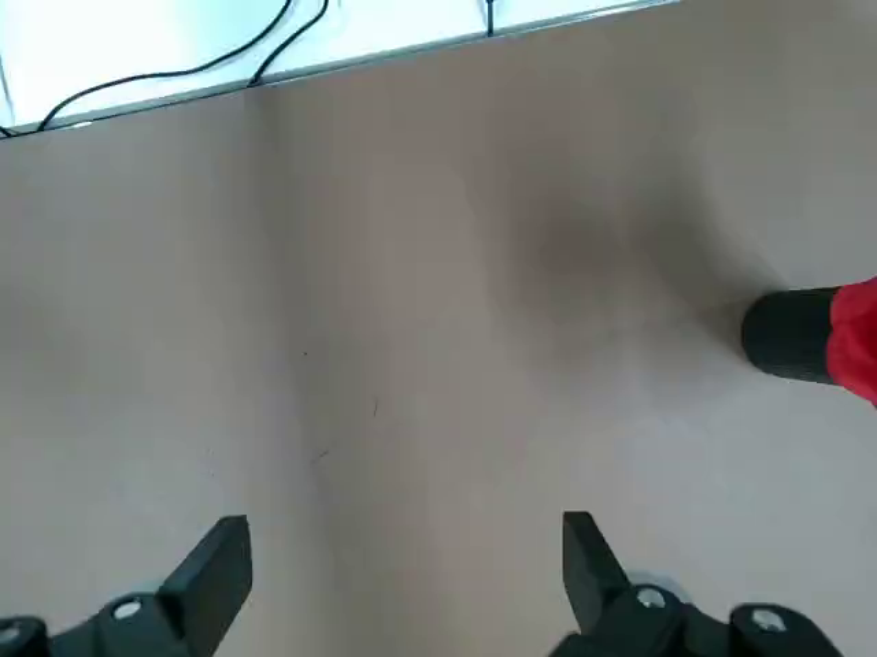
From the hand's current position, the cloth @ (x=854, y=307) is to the right.
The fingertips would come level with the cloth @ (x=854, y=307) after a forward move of 5.7 in.
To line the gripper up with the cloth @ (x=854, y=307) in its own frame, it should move 9.4 in right and 2.0 in up.
